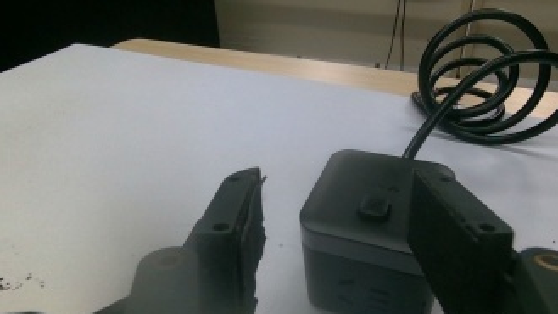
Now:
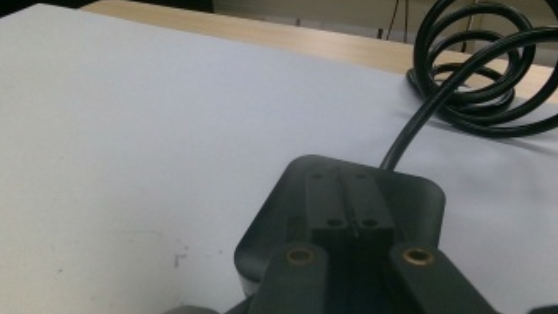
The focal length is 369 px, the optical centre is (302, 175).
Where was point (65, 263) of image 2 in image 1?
[135, 250]
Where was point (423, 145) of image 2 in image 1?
[429, 152]
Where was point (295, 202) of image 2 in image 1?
[340, 181]
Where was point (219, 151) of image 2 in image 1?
[255, 161]
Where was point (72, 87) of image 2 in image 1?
[117, 112]
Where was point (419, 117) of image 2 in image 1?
[429, 124]
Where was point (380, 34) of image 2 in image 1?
[378, 67]
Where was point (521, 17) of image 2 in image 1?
[505, 45]
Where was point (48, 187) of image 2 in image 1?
[110, 192]
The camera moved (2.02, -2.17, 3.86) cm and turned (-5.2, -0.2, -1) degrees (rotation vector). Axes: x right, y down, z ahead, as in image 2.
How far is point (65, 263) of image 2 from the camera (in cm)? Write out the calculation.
Match in image 1: (135, 250)
Lens distortion: small
Without the rotation = (135, 250) rotated by (5.2, 0.2, 1) degrees = (138, 213)
Shift in x = 138 − 65 = 73 px
Pixels from centre = 138 − 302 = -164 px
Depth = (focal length × move right − pixels from centre × move ahead) / shift = (369 × 2.02 − (-164) × 3.86) / 73 = (745.38 − (-633.04)) / 73 = 1378.42 / 73 = 18.9 cm
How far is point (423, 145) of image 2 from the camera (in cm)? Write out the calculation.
Match in image 1: (429, 152)
Lens distortion: small
Without the rotation = (429, 152) rotated by (5.2, 0.2, 1) degrees = (432, 120)
Shift in y = 120 − 145 = -25 px
Pixels from centre = 120 − 175 = -55 px
Depth = (focal length × move down − pixels from centre × move ahead) / shift = (369 × (-2.17) − (-55) × 3.86) / (-25) = (-800.73 − (-212.3)) / (-25) = -588.43 / (-25) = 23.5 cm
